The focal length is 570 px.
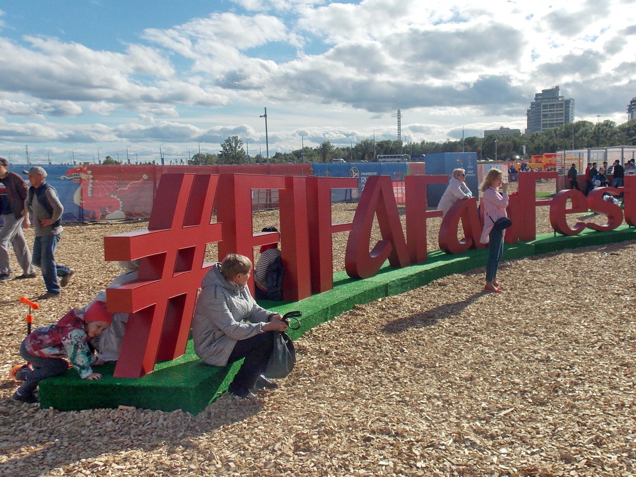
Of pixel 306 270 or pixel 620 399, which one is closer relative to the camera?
pixel 620 399

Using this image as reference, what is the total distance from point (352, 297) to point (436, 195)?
17531mm

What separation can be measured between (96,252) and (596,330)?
382 inches

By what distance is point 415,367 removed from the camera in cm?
488

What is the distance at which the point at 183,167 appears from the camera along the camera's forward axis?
21862 millimetres

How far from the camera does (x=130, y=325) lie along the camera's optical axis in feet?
13.6

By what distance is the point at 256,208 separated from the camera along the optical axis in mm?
22220

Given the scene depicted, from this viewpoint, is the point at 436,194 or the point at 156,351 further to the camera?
the point at 436,194

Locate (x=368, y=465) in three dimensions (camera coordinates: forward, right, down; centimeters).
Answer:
(325, 29, 130)

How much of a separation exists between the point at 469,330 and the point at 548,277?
10.3ft

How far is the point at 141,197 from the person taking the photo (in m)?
19.5

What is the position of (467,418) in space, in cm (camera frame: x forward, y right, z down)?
(385, 101, 122)

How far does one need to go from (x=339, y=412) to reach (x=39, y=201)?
5.31 meters

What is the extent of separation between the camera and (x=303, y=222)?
252 inches

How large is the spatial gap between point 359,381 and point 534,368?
1.52 m

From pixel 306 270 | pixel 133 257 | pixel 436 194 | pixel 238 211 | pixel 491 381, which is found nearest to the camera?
pixel 133 257

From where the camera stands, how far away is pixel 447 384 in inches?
176

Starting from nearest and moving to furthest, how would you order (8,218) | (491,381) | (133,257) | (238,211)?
(133,257) → (491,381) → (238,211) → (8,218)

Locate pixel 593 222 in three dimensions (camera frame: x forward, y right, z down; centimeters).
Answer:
(1545, 749, -45)

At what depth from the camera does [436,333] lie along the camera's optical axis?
5.86 meters

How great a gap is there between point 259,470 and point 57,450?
128 cm

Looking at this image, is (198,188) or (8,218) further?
(8,218)

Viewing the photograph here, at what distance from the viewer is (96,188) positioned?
61.8ft
